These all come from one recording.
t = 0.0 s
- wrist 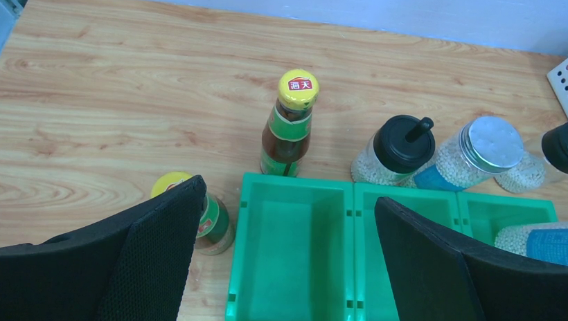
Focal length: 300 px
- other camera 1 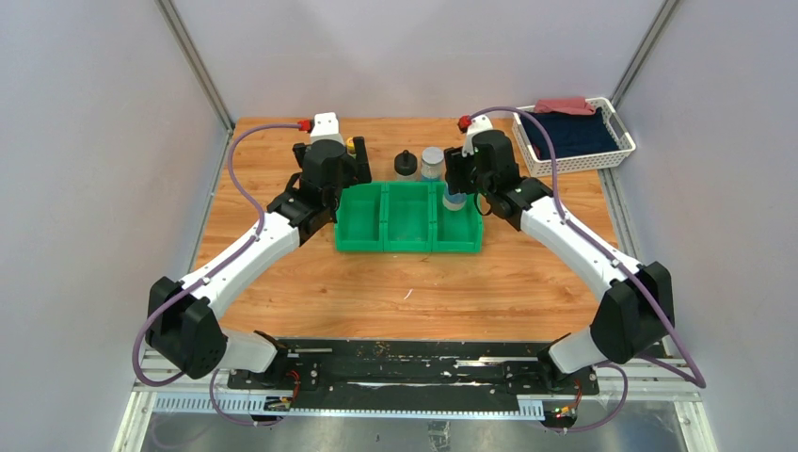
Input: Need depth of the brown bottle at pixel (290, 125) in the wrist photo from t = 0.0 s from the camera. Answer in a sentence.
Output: The camera depth at the brown bottle at pixel (290, 125) in the wrist photo from t = 0.0 s is 26.4 centimetres.
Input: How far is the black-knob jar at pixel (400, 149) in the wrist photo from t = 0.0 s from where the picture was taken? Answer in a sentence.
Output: The distance between the camera and the black-knob jar at pixel (400, 149) in the wrist photo from t = 0.0 s comes out to 31.3 centimetres.
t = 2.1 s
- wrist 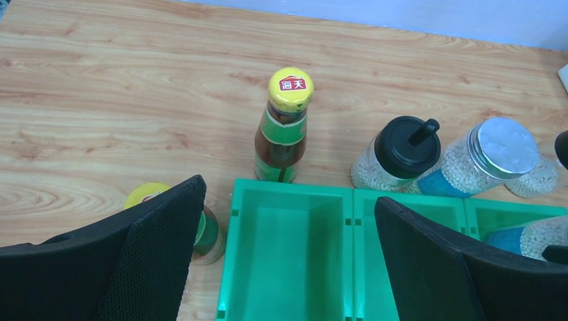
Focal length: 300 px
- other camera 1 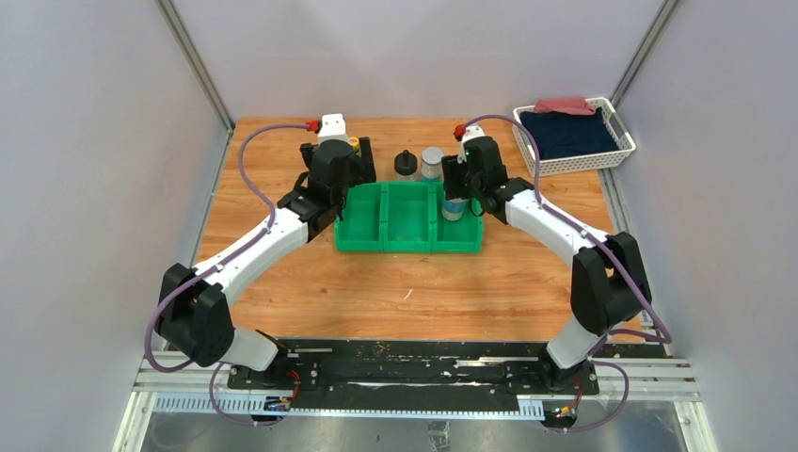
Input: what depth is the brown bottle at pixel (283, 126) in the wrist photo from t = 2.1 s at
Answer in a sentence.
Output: Relative to the camera, the brown bottle at pixel (283, 126) in the wrist photo from t = 2.1 s sits at a depth of 24.0 centimetres.
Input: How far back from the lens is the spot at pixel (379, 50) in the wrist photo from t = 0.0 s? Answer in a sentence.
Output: In camera coordinates, the spot at pixel (379, 50) in the wrist photo from t = 0.0 s has a depth of 50.4 centimetres.
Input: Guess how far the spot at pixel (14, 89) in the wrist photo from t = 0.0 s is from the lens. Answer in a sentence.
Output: The distance between the lens and the spot at pixel (14, 89) in the wrist photo from t = 0.0 s is 41.7 centimetres.
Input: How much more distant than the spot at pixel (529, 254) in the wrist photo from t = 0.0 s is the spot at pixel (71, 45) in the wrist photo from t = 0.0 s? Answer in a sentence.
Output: Behind the spot at pixel (529, 254) in the wrist photo from t = 0.0 s, at a greater camera distance, sits the spot at pixel (71, 45) in the wrist photo from t = 0.0 s, by 18.0 centimetres.
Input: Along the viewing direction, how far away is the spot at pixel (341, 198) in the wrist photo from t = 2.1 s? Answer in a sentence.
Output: The distance from the camera to the spot at pixel (341, 198) in the wrist photo from t = 2.1 s is 30.4 centimetres.
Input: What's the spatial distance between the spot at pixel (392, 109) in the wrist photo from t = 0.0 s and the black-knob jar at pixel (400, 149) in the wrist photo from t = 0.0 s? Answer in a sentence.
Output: The distance separating the spot at pixel (392, 109) in the wrist photo from t = 0.0 s and the black-knob jar at pixel (400, 149) in the wrist photo from t = 0.0 s is roughly 17.1 centimetres.
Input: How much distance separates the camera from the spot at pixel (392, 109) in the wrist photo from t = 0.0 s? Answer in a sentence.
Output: The range from the camera to the spot at pixel (392, 109) in the wrist photo from t = 0.0 s is 46.3 centimetres.
